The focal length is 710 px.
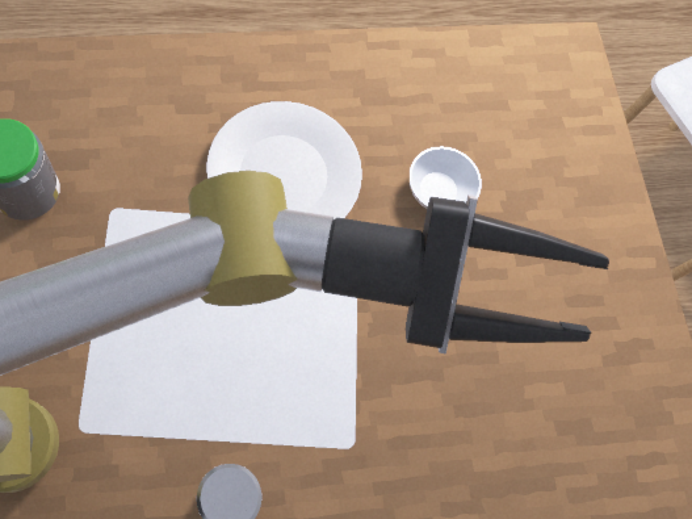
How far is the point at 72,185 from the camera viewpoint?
0.92 meters

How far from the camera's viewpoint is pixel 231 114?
1.00m

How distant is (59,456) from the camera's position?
2.648 ft

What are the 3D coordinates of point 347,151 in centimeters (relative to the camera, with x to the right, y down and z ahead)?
(0.0, -15.0, 98.7)

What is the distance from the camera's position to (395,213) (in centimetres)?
98.6

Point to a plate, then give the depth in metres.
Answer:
(293, 155), 0.986 metres

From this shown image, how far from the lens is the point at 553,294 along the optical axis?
0.98 metres

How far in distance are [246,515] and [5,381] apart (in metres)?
0.35

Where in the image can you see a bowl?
(444, 175)

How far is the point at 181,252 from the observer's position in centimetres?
52.2

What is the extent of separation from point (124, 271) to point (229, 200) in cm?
9.9

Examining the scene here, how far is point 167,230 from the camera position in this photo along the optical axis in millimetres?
533

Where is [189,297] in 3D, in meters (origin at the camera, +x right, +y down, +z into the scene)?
(-0.120, 0.029, 0.538)

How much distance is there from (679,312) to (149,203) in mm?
731

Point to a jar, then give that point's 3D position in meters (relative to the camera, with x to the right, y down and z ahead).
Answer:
(13, 168), at (-0.384, -0.105, 0.788)

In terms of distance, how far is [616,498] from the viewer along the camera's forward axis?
905 mm

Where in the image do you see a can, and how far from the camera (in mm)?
(229,498), 711 mm
